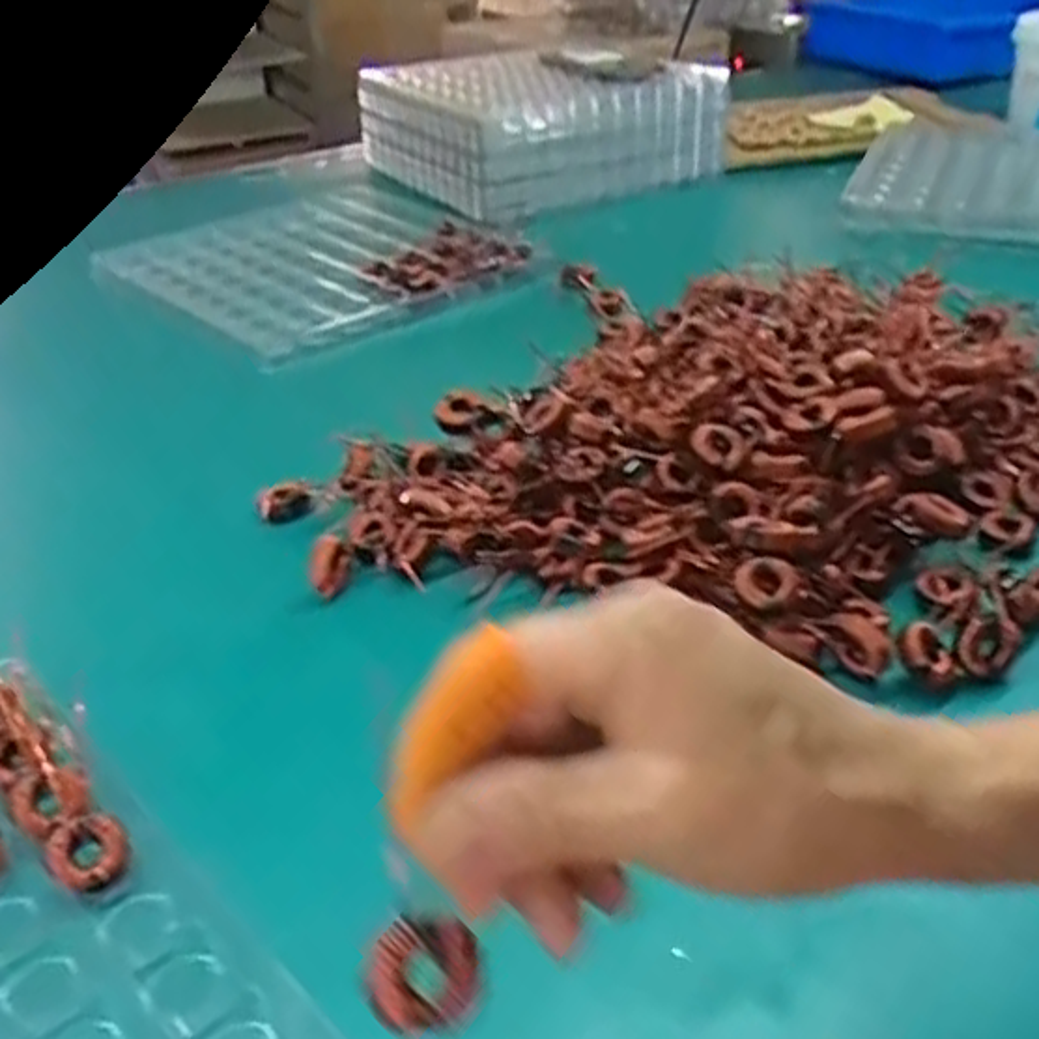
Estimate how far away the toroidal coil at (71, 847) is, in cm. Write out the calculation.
Opposite edges: (42, 851), (131, 851)
Real size ≈ 3.2 cm
Apparent size = 131 - 42 = 89 px
Focal length ≈ 1100 px
Distance = focal length * real size / apparent size = 1100 * 3.2 / 89 = 39.6 cm
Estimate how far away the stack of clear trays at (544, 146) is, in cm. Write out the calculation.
Opposite edges: (360, 137), (723, 137)
Real size ≈ 37.0 cm
Apparent size = 723 - 360 = 363 px
Distance = focal length * real size / apparent size = 1100 * 37.0 / 363 = 112.1 cm
